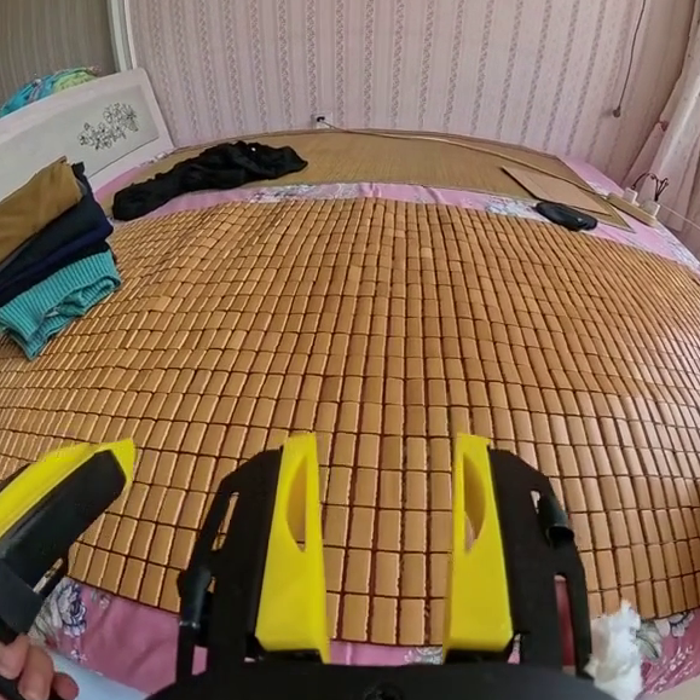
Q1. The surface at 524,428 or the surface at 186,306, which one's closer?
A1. The surface at 524,428.

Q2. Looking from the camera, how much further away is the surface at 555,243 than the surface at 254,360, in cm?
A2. 23.7 centimetres.

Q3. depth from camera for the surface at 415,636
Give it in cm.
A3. 19.6 centimetres.

